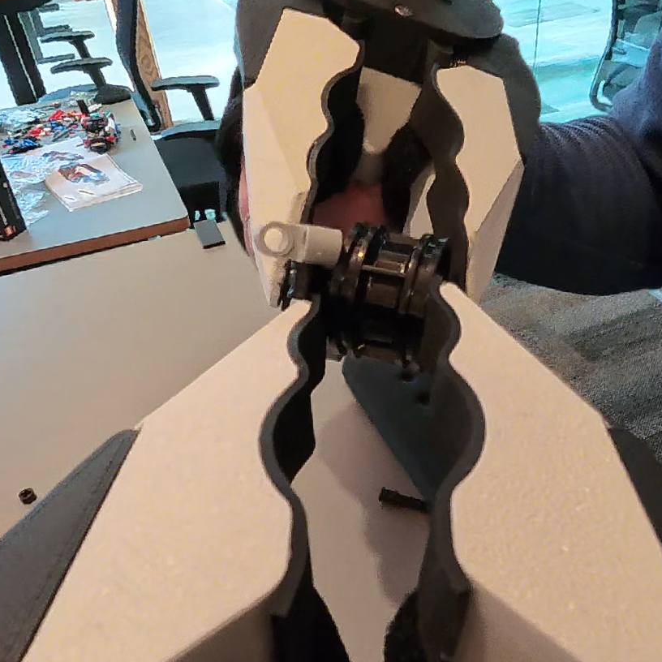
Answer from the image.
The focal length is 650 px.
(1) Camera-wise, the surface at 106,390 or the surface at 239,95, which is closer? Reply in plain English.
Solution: The surface at 239,95 is closer.
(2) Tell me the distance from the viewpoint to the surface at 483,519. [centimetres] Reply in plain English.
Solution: About 7.7 cm from the camera.
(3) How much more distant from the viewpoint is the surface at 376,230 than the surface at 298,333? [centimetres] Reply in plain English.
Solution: Around 2.3 cm, I think.
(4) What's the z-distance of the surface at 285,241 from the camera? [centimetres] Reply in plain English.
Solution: Looks like 14.3 cm.
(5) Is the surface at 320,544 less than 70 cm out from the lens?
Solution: yes
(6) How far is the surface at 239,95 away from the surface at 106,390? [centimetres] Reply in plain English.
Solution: approx 26.4 cm
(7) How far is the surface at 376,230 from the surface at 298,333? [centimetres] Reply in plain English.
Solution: The distance is about 3.6 cm.
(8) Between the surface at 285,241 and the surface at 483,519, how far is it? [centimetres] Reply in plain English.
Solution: I get 8.3 cm.
